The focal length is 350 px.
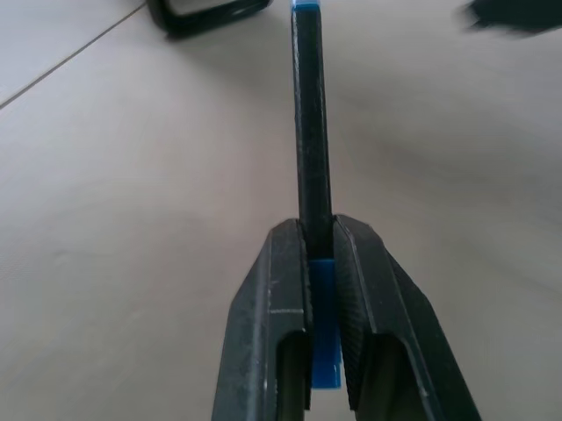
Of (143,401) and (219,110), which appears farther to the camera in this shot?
(219,110)

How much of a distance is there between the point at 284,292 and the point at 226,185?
0.077 meters

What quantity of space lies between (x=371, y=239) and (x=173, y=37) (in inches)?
6.15

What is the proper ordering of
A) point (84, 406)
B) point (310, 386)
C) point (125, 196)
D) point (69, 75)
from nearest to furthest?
1. point (310, 386)
2. point (84, 406)
3. point (125, 196)
4. point (69, 75)

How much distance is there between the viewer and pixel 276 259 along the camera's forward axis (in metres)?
0.072

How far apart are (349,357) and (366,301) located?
14 millimetres

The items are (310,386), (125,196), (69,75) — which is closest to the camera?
(310,386)

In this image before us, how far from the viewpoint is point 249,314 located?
0.062 m

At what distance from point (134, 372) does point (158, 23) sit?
0.515 ft

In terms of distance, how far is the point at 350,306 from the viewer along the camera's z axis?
66mm

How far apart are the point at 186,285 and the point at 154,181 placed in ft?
0.142

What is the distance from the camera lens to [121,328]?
10.0 centimetres

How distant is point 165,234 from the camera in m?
0.119

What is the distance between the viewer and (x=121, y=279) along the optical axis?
10.8 cm

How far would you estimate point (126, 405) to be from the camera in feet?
0.289

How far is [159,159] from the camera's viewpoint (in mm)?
134

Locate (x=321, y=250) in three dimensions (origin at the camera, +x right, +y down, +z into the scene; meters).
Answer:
(0.010, 0.009, 0.086)

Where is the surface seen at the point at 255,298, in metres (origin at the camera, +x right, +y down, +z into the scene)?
(-0.005, 0.016, 0.064)

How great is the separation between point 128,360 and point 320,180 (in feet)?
0.239

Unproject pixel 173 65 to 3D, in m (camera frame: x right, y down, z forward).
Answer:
(-0.052, -0.071, 0.165)

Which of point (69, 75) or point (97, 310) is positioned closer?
point (97, 310)

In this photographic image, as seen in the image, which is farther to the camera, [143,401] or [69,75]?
[69,75]

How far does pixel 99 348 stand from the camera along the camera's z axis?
0.314 feet
